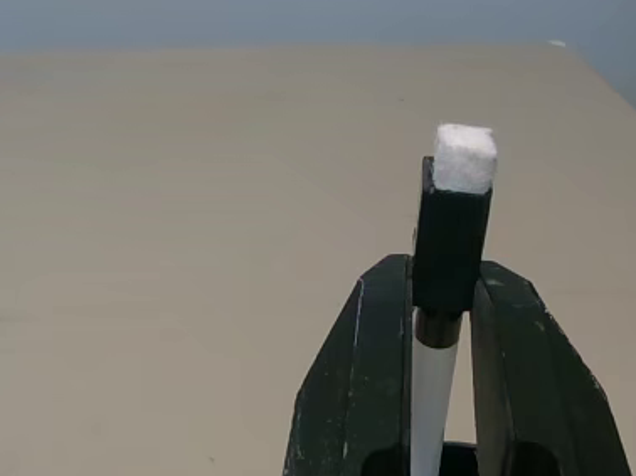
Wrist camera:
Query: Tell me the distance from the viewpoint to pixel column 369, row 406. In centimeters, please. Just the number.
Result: 8.4
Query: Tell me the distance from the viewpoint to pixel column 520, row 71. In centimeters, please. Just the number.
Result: 86.0
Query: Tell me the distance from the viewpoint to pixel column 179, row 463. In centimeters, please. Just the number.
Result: 35.3
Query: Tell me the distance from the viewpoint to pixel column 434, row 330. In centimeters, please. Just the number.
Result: 11.7
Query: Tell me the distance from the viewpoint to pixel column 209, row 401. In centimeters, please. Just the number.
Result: 39.0
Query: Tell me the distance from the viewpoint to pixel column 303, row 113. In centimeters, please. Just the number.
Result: 75.3
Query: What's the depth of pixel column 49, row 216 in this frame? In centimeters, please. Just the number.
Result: 57.6
